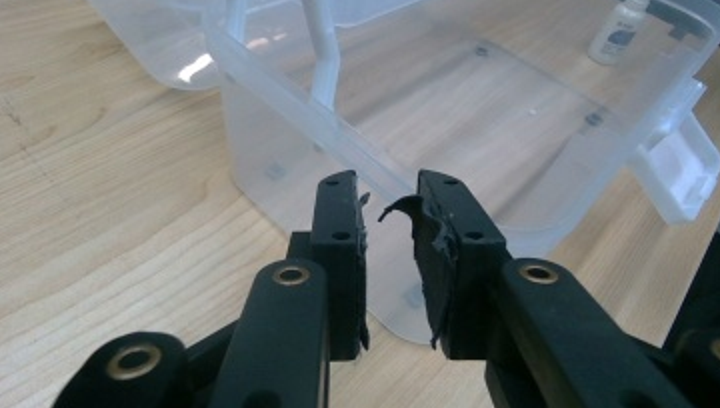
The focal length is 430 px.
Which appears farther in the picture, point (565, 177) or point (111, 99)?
point (565, 177)

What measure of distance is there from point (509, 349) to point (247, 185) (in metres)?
0.204

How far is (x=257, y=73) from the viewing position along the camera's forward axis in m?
0.181

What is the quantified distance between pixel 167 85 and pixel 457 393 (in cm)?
26.4

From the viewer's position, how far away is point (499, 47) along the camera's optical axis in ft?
1.416

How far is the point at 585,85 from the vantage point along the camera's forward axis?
0.413m

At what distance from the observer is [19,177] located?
24.7cm

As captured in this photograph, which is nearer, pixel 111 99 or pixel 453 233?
pixel 453 233

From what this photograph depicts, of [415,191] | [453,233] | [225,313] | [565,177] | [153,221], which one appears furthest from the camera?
[565,177]

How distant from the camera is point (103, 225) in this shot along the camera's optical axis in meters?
0.236

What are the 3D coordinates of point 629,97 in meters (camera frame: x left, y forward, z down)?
(-0.254, 0.412, -0.101)

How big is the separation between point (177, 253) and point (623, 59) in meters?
0.447

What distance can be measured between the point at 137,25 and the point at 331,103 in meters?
0.206

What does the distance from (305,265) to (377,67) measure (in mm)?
322

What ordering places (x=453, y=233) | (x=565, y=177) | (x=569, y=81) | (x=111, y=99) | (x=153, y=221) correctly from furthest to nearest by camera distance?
(x=569, y=81), (x=565, y=177), (x=111, y=99), (x=153, y=221), (x=453, y=233)

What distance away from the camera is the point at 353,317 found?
86 mm

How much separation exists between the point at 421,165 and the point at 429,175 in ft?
0.629

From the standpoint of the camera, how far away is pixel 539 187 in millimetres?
311

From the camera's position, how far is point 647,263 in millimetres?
284

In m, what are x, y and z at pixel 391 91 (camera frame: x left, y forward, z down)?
(-0.025, 0.355, -0.092)

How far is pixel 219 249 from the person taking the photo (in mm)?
238

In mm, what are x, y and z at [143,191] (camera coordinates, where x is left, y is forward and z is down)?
(129, 254, -8)
